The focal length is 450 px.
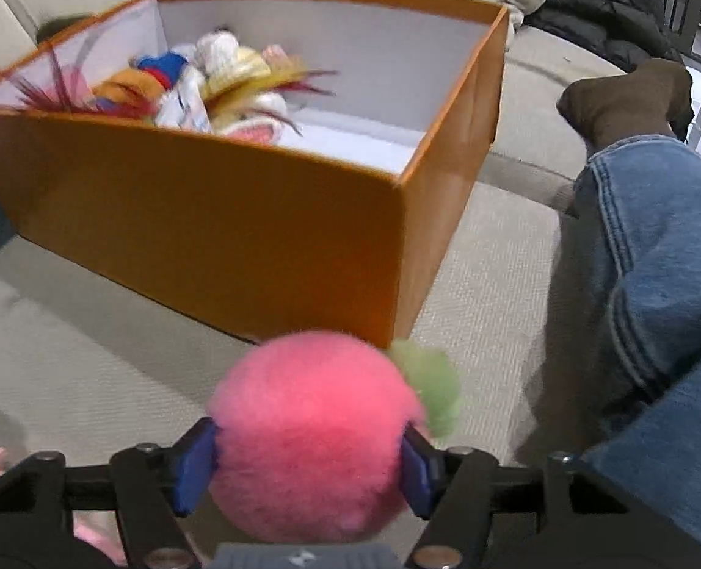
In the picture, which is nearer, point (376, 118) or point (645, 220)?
point (645, 220)

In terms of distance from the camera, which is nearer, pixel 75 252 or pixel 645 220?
pixel 645 220

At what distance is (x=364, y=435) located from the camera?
4.72 inches

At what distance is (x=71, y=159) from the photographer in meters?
0.176

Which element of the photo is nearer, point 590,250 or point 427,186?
point 427,186

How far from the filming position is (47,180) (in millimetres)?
200

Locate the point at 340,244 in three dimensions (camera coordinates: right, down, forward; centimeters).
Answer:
(-0.3, -1.3, 14.7)

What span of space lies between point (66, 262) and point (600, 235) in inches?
12.97

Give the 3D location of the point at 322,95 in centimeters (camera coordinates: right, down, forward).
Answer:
(-2.0, -15.5, 35.3)

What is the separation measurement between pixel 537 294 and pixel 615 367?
0.098m

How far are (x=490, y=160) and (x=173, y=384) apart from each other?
284 millimetres

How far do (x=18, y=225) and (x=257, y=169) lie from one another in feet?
0.810

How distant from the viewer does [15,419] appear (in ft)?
0.652

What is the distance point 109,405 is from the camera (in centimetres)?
20.8

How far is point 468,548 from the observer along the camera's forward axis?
57 mm

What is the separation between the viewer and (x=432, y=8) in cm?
26.6

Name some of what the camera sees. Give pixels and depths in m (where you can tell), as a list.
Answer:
- orange box (221, 225): 0.167 m
- green tuft (428, 389)
- fluffy pink pom-pom ball (312, 438): 0.118 m
- cushion (68, 347): 0.227 m

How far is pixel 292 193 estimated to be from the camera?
0.459ft
